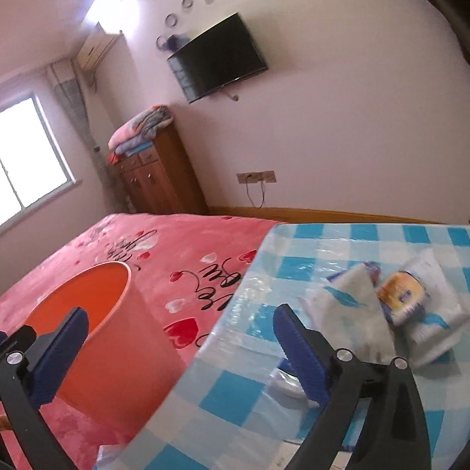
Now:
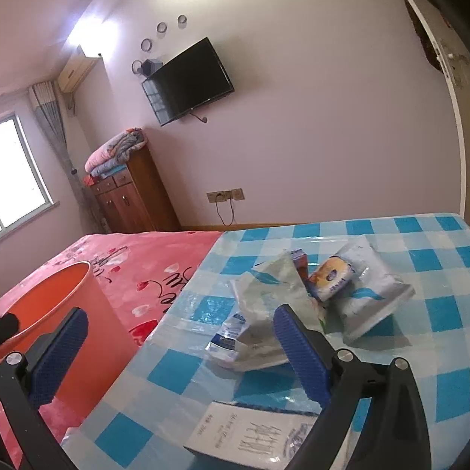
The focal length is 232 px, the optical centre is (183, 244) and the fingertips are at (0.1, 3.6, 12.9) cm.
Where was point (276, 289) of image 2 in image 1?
[355, 312]
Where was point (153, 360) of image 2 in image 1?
[206, 383]
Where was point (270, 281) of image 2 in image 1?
[349, 303]
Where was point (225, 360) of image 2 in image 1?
[294, 390]
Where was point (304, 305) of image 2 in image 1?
[382, 332]
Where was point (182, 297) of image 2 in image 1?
[234, 304]
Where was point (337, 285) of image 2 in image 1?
[411, 309]
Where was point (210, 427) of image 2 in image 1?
out of view
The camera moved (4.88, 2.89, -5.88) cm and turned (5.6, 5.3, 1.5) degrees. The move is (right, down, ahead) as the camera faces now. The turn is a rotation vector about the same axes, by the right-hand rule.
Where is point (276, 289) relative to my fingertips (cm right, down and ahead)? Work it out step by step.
In image 1: (355, 312)
Lens distortion: too large to triangulate
Depth ≈ 23.2 cm
Right of the camera ≈ 9.9 cm
Down from the camera ≈ 4.8 cm
From the fingertips = (right, down, depth) - fingertips = (9.9, 4.8, 23.2) - (0.1, 3.6, 12.9) = (9.8, 1.2, 10.3) cm
Would closing now pinch that exact spot? no
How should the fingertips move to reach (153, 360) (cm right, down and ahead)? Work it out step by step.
In image 1: (206, 383)
Lens distortion: too large to triangulate
Depth ≈ 27.5 cm
Right of the camera ≈ -4.0 cm
Down from the camera ≈ 15.2 cm
From the fingertips = (right, down, depth) - fingertips = (-4.0, 15.2, 27.5) - (0.1, 3.6, 12.9) = (-4.1, 11.6, 14.6) cm
Would closing now pinch that exact spot? no
